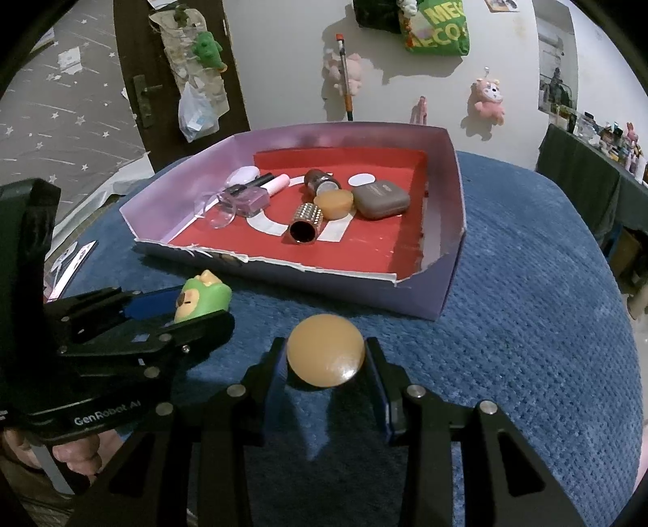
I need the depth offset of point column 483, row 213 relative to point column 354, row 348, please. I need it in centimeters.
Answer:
10.1 cm farther.
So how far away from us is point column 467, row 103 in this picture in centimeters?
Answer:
89.2 cm from the camera.
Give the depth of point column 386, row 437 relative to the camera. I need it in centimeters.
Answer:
The camera is 6.7 cm from point column 386, row 437.
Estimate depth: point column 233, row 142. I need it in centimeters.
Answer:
About 33.2 cm from the camera.
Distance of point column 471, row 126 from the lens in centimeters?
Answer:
It's roughly 97.5 cm from the lens.
